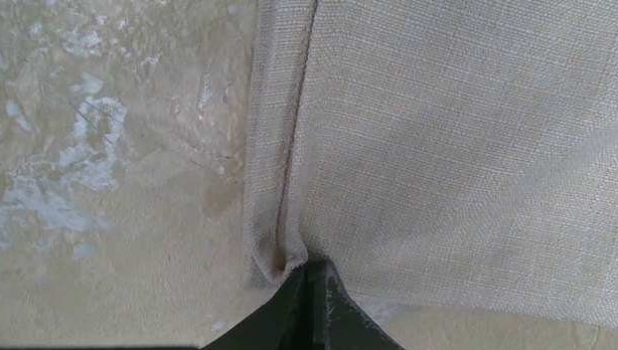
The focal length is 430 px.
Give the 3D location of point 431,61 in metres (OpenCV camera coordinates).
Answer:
(0.036, -0.033, 0.125)

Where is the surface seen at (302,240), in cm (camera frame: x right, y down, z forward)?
(-0.2, 2.2, 14.4)

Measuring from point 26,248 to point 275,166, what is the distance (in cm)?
8.7

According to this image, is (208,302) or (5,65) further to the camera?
(208,302)

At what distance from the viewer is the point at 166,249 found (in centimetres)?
14.7

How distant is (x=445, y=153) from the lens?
13.4cm

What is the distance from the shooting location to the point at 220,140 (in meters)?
0.134

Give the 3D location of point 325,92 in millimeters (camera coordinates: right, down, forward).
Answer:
(5, -24, 128)

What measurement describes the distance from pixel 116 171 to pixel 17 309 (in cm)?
6.7

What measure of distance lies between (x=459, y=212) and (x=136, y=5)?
0.374 ft

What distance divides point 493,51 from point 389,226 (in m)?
0.063

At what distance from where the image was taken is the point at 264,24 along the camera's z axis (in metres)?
0.121

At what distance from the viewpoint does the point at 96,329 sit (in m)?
0.159

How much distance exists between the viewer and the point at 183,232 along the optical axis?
5.71 inches

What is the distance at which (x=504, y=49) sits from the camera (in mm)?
123

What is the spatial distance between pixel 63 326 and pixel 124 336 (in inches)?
0.83

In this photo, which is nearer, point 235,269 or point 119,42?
point 119,42

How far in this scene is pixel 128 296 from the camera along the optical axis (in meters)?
0.154

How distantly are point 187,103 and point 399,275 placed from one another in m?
0.090

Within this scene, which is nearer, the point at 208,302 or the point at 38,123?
the point at 38,123

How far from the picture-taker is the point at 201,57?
0.411 feet
